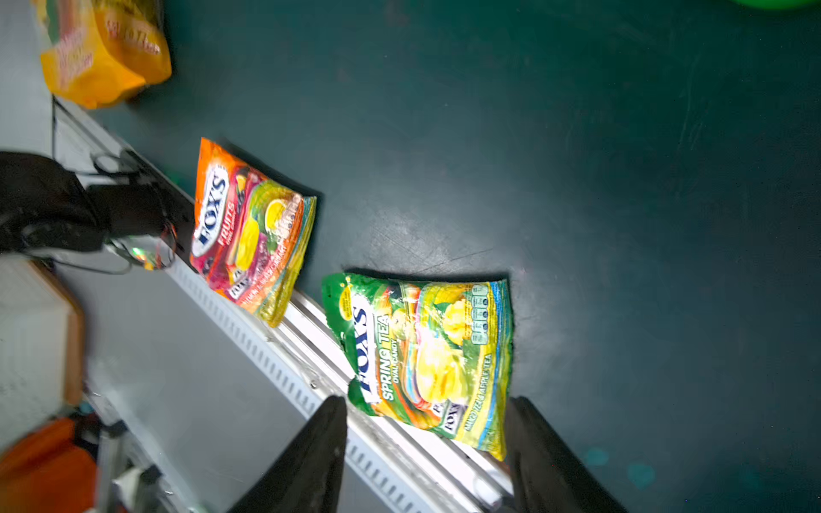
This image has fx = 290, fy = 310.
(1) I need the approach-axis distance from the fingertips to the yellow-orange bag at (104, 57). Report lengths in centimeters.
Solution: 28.0 centimeters.
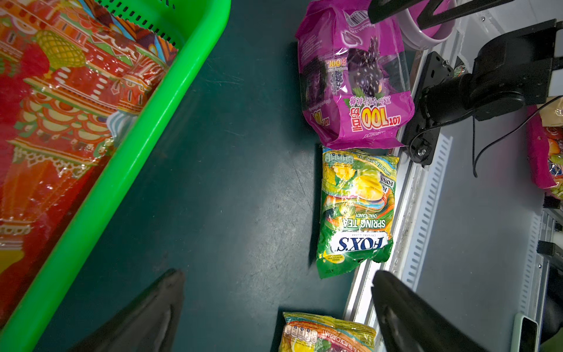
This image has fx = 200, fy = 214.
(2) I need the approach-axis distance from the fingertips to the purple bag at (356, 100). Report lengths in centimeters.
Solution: 17.6 centimeters.
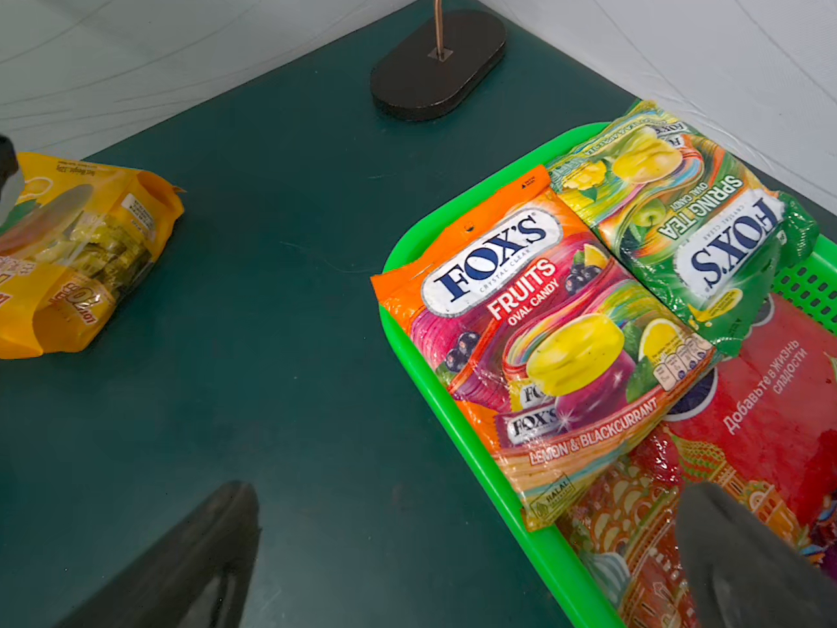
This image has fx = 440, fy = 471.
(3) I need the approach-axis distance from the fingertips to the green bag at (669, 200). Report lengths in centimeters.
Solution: 21.2 centimeters.
